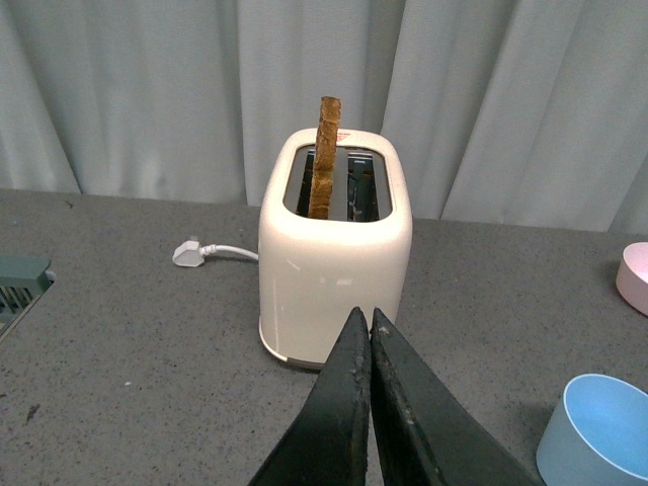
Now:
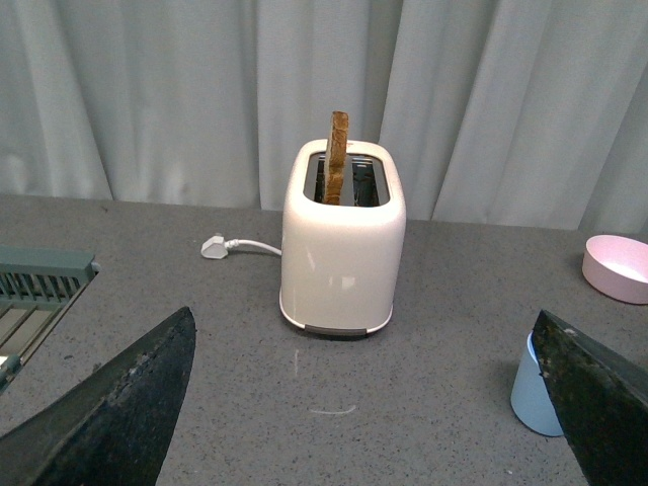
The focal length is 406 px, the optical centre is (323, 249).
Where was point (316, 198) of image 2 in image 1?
[301, 206]
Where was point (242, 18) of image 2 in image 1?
out of view
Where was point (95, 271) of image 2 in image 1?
[51, 281]
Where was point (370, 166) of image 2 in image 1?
[369, 162]
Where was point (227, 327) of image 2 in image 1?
[196, 356]
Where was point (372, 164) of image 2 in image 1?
[372, 160]
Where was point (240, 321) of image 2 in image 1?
[212, 348]
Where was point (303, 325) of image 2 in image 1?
[285, 358]
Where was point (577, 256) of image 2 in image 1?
[609, 265]
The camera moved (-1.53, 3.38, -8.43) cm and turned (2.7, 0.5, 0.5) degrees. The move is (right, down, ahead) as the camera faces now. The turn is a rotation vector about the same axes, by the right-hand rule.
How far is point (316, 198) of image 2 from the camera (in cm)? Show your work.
Match in image 1: (301, 206)
Lens distortion: small
Without the rotation = (301, 206) rotated by (-2.7, -0.5, -0.5) degrees = (297, 225)
Shift in y = 225 − 198 = 27 px
Pixels from centre = 225 − 249 = -24 px
Depth = (focal length × move down − pixels from centre × move ahead) / shift = (406 × 3.38 − (-24) × (-8.43)) / 27 = (1372.28 − 202.32) / 27 = 1169.96 / 27 = 43.3 cm
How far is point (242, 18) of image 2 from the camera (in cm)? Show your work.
Match in image 1: out of view, so can't triangulate
Estimated depth ≈ 57.6 cm
